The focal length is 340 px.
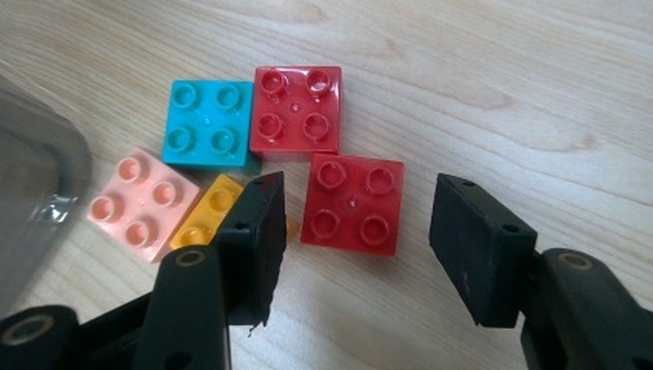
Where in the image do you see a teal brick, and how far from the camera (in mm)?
[207, 122], 121 mm

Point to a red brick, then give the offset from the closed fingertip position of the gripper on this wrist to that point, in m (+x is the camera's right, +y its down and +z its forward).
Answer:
[350,191], offset (-0.001, -0.004, -0.004)

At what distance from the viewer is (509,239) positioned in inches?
2.71

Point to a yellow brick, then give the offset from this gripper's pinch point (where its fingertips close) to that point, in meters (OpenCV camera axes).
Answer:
(204, 221), offset (-0.051, 0.006, 0.003)

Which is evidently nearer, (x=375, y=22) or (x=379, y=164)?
(x=379, y=164)

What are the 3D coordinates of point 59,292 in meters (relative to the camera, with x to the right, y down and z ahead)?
(-0.110, 0.044, 0.137)

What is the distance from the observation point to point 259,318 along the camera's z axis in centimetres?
7.6

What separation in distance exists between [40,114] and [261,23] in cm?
10.7

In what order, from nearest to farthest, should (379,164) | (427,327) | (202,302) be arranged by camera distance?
(202,302)
(379,164)
(427,327)

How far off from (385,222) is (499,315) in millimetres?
41

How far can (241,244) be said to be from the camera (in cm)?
7.2

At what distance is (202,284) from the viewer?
0.202ft

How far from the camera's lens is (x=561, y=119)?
0.420 feet

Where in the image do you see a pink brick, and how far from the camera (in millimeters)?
(139, 202), 118 millimeters

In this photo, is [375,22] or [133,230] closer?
[133,230]

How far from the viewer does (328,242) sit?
11.1 cm

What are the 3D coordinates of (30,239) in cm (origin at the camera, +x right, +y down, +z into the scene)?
(-12.5, 2.4, 14.1)

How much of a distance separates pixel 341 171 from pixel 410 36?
2.77 inches

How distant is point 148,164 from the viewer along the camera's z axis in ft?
0.39

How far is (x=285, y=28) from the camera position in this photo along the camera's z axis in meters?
0.14

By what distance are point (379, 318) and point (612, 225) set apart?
91mm
